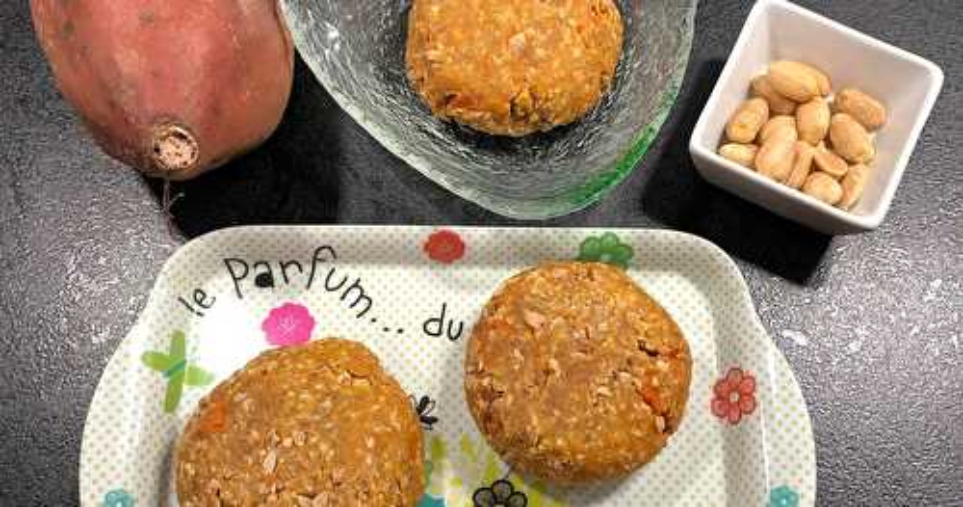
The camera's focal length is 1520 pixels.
Q1. is the pile of peanut at (806, 133) closer than 0.3m to the camera
True or false?
A1. false

Q2. does the round cookie at (576, 373) sit further than 0.9m away from the lens
True or false?
A2. false

Q3. Let me check the distance from the round cookie at (576, 373) to the pile of peanut at (806, 133). (Unit: m)
A3. My estimate is 0.120m.

Q4. The spot at (251, 214) closer than 1m to the lens? True or false?
A4. true

